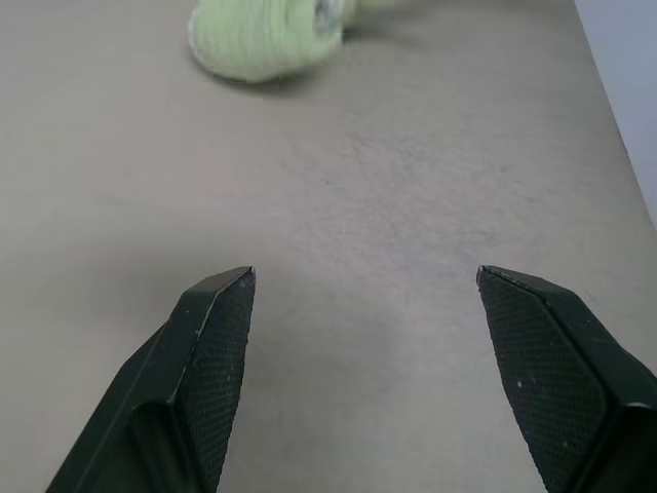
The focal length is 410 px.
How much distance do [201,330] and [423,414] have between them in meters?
0.127

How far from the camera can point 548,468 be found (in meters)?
0.072

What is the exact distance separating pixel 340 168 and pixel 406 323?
4.09 inches

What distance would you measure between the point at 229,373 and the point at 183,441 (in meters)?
0.020

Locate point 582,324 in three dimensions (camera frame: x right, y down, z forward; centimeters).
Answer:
(4.4, 1.3, 6.9)

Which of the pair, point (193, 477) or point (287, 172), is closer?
point (193, 477)

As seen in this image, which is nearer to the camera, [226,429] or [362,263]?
[226,429]

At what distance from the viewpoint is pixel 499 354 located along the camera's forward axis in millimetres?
94

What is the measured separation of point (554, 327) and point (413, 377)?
0.372ft

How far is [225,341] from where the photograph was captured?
0.261ft

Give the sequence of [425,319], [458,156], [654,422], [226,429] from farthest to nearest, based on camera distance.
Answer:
[458,156]
[425,319]
[226,429]
[654,422]

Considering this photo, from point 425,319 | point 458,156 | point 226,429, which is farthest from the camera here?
point 458,156

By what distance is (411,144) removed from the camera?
26.2 centimetres

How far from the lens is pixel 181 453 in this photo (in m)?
0.062

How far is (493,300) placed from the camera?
9.6cm

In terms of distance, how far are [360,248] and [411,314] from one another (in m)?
0.044

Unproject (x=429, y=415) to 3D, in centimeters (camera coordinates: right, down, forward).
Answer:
(4.2, 6.9, 16.5)

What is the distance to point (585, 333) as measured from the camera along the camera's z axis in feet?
0.220

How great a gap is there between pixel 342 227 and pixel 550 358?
0.514 ft

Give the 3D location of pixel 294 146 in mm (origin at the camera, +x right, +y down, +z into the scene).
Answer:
(-22, -64, 255)

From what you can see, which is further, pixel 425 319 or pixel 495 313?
pixel 425 319

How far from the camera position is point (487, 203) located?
0.790 feet

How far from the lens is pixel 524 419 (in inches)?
3.18
